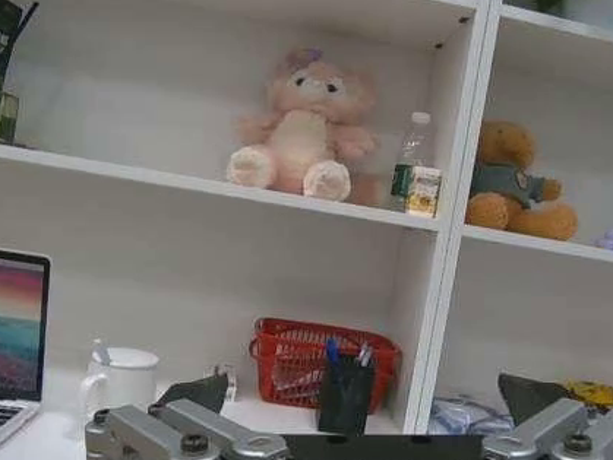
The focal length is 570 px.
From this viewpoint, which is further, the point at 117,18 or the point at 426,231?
the point at 117,18

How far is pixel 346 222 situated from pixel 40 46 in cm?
64.2

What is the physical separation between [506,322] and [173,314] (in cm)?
65.8

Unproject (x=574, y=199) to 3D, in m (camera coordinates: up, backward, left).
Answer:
(0.062, -1.134, -0.543)

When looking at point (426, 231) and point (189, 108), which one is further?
point (189, 108)

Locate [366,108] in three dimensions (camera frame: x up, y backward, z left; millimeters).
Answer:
(214, -1020, -107)

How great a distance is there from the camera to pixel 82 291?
3.545 ft

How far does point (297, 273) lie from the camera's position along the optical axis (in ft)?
3.621

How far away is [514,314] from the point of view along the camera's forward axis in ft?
3.715

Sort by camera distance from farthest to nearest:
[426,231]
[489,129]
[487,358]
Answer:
[487,358], [489,129], [426,231]

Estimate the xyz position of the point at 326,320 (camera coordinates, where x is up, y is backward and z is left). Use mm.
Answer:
(-177, -1109, -40)

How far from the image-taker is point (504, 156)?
3.345 feet

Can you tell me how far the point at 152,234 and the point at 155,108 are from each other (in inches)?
9.16

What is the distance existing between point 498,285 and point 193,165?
2.096 feet

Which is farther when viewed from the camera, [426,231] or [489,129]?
[489,129]

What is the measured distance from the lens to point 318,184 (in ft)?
2.893

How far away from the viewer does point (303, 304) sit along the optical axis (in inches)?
43.55

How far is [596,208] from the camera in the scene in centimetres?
113.9

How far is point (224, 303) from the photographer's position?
43.19 inches

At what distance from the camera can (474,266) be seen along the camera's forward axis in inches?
44.25

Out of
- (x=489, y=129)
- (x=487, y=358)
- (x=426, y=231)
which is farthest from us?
(x=487, y=358)

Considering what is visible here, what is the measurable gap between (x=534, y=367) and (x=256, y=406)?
590 mm

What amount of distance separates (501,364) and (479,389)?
2.65 inches
